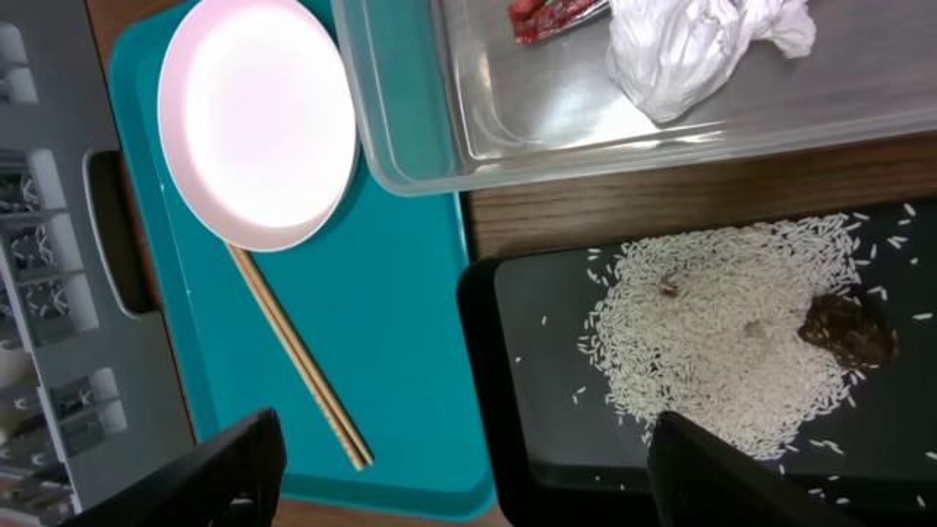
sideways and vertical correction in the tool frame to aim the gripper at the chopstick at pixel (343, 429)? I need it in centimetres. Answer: Left: 10.1 cm, then down: 21.6 cm.
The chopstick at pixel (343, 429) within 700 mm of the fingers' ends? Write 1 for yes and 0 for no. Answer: 1
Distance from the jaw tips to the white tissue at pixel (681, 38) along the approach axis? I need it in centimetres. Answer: 15.7 cm.
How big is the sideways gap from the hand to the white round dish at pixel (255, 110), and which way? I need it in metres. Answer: Left: 0.162 m.
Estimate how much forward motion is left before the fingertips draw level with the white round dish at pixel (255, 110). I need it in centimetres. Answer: 30.5 cm.
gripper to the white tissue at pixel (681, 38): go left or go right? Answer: Right.
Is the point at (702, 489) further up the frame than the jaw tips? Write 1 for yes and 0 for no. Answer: 0.
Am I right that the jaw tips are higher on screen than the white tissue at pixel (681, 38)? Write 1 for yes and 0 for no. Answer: 0.
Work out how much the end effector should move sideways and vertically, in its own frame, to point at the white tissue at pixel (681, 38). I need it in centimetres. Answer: Right: 9.4 cm, then up: 7.4 cm.
